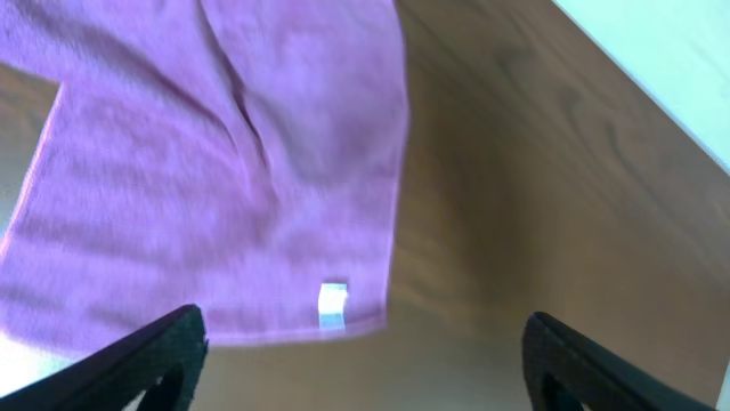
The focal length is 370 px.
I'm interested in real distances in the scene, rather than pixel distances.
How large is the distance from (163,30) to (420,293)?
0.291 metres

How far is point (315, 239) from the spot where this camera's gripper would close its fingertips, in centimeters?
20.8

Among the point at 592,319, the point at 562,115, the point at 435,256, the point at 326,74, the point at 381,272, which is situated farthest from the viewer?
the point at 592,319

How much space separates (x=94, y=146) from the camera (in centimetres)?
24.2

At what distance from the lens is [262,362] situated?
0.288 meters

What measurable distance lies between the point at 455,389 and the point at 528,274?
0.138m

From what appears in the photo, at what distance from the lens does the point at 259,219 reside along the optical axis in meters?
0.284

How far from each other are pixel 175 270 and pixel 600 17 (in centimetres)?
49.2

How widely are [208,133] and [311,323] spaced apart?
168 millimetres

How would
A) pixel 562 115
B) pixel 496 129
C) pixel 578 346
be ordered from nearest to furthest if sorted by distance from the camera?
pixel 578 346 → pixel 496 129 → pixel 562 115

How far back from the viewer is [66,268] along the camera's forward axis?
238mm

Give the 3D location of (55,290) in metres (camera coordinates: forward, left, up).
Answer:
(0.236, 0.197, -0.056)

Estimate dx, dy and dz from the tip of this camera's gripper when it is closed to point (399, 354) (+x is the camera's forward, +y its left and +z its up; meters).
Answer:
(0.237, -0.034, -0.101)

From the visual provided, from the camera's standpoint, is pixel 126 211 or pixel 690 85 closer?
pixel 126 211

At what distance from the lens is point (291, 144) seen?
0.291 metres

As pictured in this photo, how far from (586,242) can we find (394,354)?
259mm

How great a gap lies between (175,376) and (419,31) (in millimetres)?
328

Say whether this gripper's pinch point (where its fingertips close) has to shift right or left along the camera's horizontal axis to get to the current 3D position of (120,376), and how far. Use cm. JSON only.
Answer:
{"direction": "left", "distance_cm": 4.2}

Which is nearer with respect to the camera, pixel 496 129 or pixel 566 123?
pixel 496 129

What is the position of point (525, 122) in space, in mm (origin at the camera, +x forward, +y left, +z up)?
(379, -168, 83)

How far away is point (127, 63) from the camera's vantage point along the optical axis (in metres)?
0.247

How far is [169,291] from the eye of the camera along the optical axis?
261mm

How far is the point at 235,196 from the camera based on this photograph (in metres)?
0.277

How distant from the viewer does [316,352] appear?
304 millimetres

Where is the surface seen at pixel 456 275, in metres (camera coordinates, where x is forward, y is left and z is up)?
(0.352, -0.091, -0.068)

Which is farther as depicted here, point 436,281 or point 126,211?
point 436,281

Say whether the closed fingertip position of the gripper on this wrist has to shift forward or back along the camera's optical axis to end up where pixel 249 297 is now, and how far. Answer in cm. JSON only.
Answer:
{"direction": "forward", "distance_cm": 18.6}
